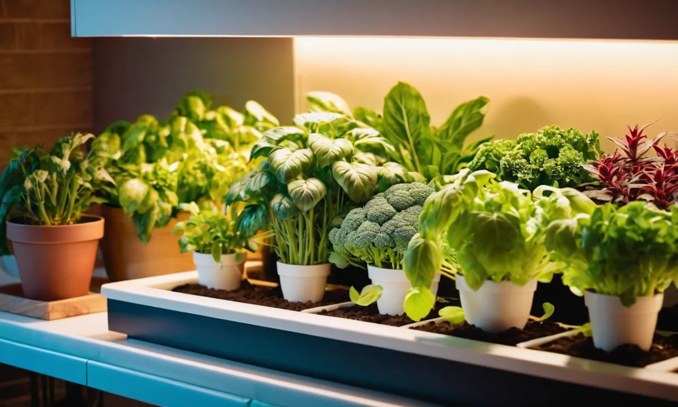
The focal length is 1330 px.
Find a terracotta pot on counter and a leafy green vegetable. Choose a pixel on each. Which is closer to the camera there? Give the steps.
Terracotta pot on counter: at (55, 257), depth ≈ 217.3 cm
Leafy green vegetable: at (483, 235), depth ≈ 164.7 cm
Depths: 164.7 < 217.3
Closer to the camera: leafy green vegetable
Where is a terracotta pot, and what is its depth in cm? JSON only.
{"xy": [139, 251], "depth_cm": 229.1}
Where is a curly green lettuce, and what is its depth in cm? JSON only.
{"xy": [540, 158], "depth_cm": 183.6}
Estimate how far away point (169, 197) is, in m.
2.262
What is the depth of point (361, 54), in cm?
230.2
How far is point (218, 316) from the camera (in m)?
1.883
